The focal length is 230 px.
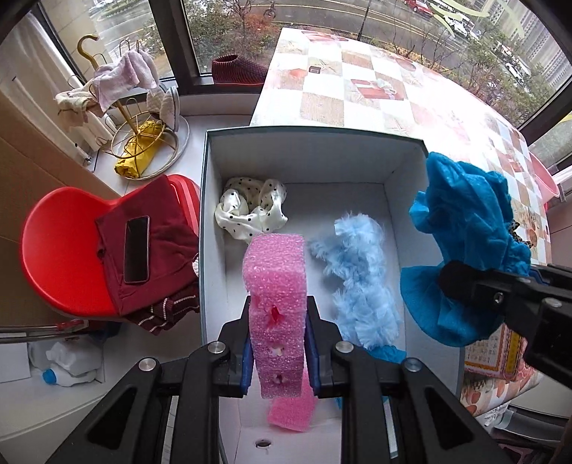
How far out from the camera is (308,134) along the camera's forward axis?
0.599ft

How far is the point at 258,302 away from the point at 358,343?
15.3cm

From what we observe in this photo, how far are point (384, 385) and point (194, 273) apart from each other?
17.49 inches

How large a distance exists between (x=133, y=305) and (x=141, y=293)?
0.035 metres

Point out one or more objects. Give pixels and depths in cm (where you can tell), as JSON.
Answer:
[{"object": "blue cloth", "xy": [468, 238], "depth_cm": 7.3}, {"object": "red chair", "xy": [63, 252]}, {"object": "grey open box", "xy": [314, 135], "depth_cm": 18.3}, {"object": "white polka-dot cloth", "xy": [253, 211]}, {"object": "phone", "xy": [136, 249], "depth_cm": 46.2}, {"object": "pink foam block", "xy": [277, 290], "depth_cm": 7.2}]

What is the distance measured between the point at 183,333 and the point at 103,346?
1.363 ft

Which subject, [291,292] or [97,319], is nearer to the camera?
[291,292]

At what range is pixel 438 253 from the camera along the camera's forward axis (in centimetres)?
17.7

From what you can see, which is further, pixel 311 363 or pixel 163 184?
pixel 163 184

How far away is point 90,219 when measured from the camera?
425 mm

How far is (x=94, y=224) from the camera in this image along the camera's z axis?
439mm

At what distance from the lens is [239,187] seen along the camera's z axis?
23.2 centimetres

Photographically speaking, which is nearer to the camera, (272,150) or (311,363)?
(311,363)

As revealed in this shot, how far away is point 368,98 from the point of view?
1.064ft

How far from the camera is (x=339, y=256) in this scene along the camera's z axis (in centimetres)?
21.5

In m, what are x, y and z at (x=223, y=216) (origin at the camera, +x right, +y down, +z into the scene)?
(-0.051, -0.013, 0.181)

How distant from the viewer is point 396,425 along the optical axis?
0.157 feet

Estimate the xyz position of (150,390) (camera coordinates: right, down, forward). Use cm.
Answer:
(-4.1, 4.8, 4.8)
